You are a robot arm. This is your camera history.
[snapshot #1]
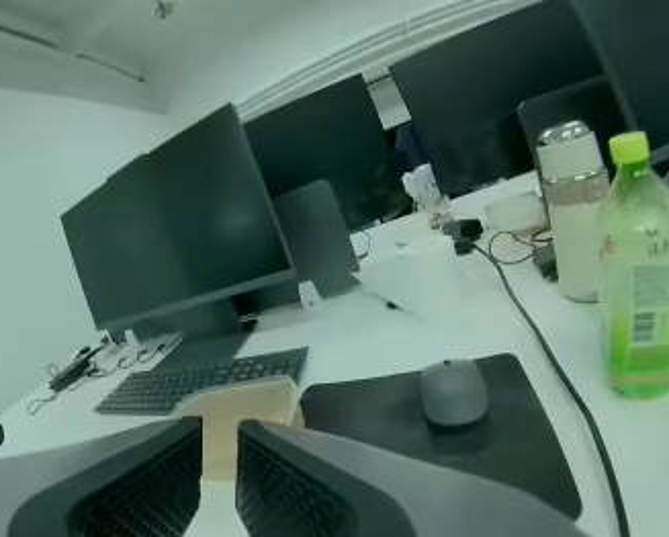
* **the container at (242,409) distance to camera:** 35.5 cm.
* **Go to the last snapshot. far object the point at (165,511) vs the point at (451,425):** The point at (451,425).
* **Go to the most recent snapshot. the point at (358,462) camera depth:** 7.9 cm.
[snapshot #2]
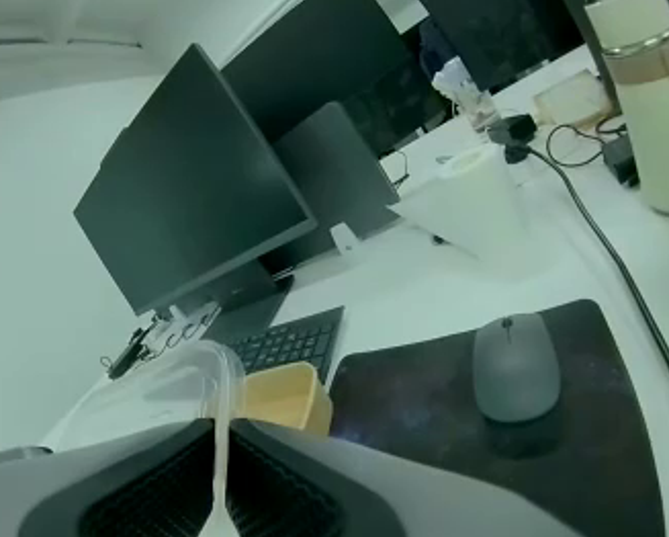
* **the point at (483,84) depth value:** 61.5 cm.
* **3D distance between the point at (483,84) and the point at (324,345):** 62.7 cm.
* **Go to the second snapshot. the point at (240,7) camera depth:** 229.0 cm.
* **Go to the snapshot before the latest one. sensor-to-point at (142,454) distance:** 6.7 cm.
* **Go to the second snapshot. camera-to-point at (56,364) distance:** 111.7 cm.
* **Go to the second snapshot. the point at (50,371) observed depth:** 107.6 cm.
